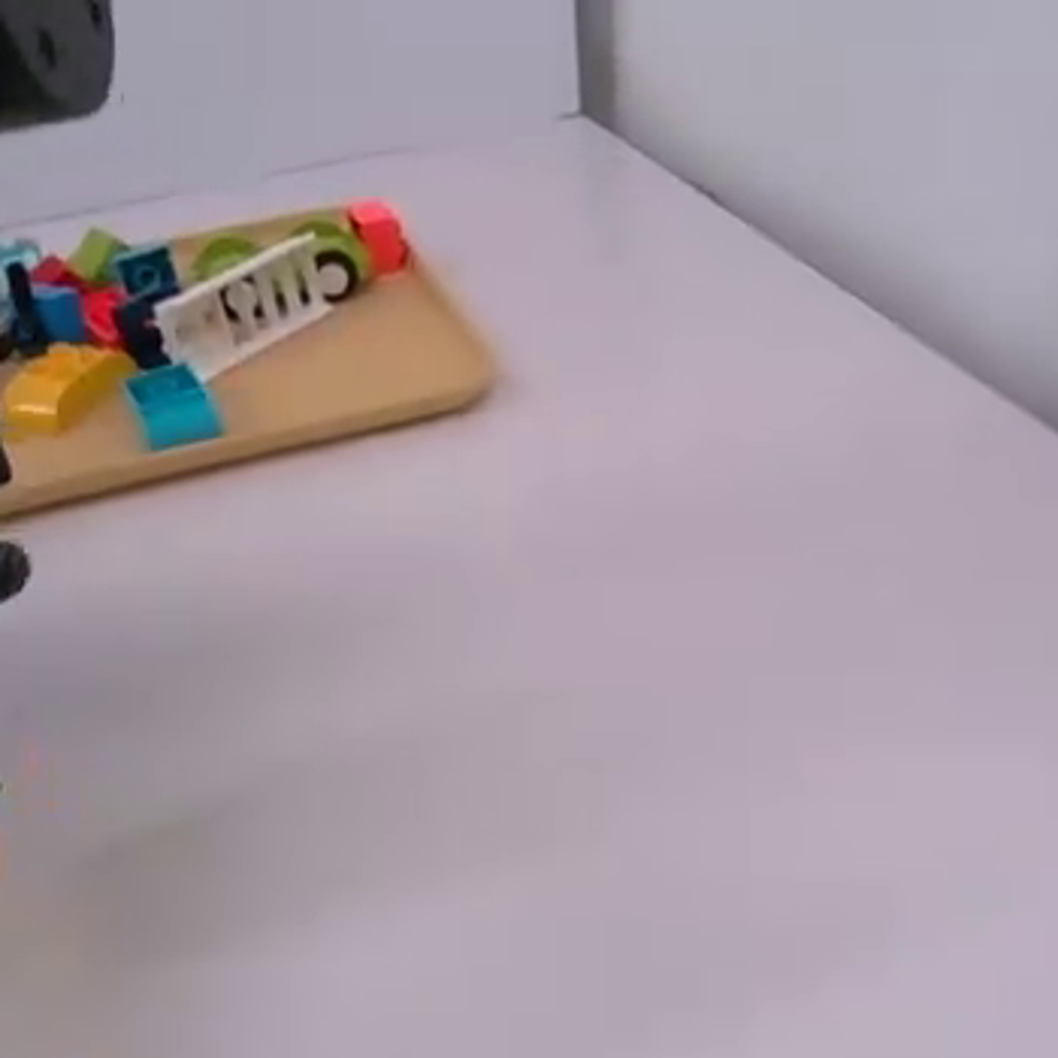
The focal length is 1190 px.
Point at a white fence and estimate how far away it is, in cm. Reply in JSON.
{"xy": [243, 306], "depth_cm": 59.0}
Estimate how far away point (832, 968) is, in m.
0.30
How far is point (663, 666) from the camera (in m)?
0.40
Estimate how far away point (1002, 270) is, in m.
0.54
